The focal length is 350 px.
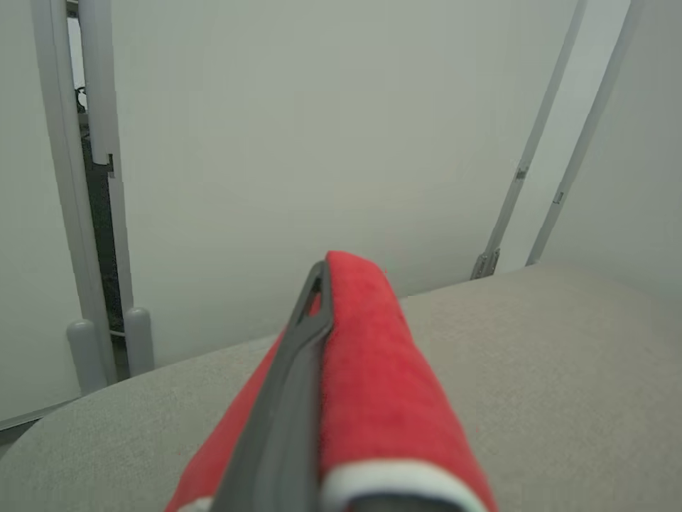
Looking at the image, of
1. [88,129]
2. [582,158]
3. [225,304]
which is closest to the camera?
[88,129]

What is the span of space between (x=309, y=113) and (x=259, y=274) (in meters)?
0.320

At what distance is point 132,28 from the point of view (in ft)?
1.331

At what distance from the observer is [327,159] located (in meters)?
0.650

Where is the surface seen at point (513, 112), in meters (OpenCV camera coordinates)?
(0.449, -0.373, 0.895)

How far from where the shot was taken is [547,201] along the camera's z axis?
3.377ft

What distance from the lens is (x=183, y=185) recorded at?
0.529m

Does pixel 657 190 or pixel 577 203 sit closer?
pixel 657 190

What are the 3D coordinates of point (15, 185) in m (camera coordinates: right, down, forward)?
(-0.405, -0.087, 0.411)

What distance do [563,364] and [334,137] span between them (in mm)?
498

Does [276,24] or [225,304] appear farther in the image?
[225,304]

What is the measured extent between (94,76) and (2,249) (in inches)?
10.00

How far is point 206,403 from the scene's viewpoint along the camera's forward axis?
31.1cm

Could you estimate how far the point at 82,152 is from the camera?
17.34 inches

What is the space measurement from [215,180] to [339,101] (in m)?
0.254

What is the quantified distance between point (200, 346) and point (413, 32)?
72.6cm

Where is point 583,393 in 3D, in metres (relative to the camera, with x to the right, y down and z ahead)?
(0.264, 0.150, 0.374)

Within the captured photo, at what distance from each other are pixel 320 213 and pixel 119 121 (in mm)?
372

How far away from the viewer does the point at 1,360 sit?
0.487 m

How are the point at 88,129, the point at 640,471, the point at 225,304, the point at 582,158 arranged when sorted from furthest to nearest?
the point at 582,158 > the point at 225,304 > the point at 88,129 > the point at 640,471

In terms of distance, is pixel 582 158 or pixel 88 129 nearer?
pixel 88 129

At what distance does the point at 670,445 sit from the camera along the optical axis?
1.069ft

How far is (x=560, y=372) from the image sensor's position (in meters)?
0.403
